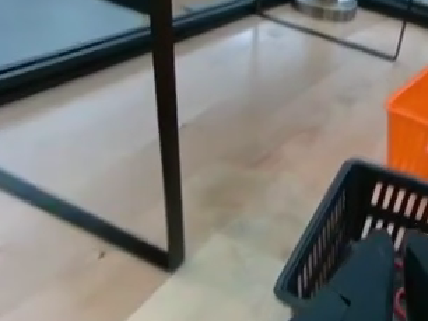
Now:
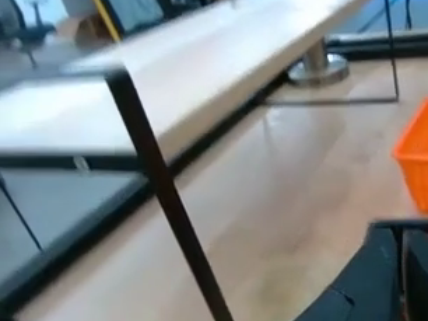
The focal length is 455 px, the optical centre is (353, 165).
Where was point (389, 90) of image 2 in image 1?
[390, 47]
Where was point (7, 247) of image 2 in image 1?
out of view
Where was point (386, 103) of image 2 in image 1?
[383, 58]
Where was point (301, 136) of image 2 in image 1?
[290, 59]
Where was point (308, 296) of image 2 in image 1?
[258, 211]
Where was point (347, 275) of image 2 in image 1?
on the gripper
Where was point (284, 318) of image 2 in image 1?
[228, 224]
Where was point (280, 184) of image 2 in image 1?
[257, 96]
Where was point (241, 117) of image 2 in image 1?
[233, 18]
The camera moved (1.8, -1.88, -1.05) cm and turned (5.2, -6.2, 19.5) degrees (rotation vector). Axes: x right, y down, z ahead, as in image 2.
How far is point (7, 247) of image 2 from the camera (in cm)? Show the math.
In image 1: out of view, so can't triangulate
Depth by eye ≈ 165.4 cm
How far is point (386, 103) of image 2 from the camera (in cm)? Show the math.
In image 1: (383, 58)
Lens distortion: small
With the camera's turn undone = (383, 58) rotated by (-5.2, 6.2, -19.5) degrees = (401, 87)
Disparity in y = 87 - 103 = -16 px
Pixels from centre = 87 - 165 = -78 px
Depth = (focal length · move down - pixels from centre · move ahead) / disparity = (455 · (-1.88) - (-78) · (-1.05)) / (-16) = (-855.4 - 81.9) / (-16) = -937.3 / (-16) = 58.6 cm
